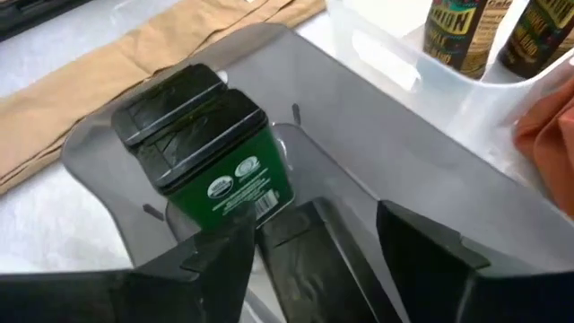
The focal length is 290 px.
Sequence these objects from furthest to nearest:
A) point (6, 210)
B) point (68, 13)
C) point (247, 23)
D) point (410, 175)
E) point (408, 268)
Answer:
point (68, 13), point (247, 23), point (6, 210), point (410, 175), point (408, 268)

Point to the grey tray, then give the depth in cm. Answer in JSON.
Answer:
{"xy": [430, 152], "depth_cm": 20.5}

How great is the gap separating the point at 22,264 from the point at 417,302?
0.258 m

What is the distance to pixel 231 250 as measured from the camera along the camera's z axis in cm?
7.5

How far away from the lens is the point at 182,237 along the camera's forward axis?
0.196 meters

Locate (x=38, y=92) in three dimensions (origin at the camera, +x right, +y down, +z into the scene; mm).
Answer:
(-256, -70, 290)

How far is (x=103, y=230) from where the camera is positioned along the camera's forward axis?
0.685 feet

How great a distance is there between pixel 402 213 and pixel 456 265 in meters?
0.029

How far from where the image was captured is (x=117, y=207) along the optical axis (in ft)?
0.713

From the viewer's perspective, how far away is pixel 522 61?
8.33 inches

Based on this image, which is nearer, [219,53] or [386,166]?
[386,166]

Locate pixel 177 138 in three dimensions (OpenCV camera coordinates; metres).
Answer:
(-0.052, -0.011, 0.130)

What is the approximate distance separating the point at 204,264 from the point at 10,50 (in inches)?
19.12

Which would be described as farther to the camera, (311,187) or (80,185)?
(80,185)

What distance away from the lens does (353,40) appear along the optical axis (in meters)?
0.186

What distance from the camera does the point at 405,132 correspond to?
8.55 inches

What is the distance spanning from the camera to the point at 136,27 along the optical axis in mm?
337

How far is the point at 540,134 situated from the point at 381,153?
93 mm
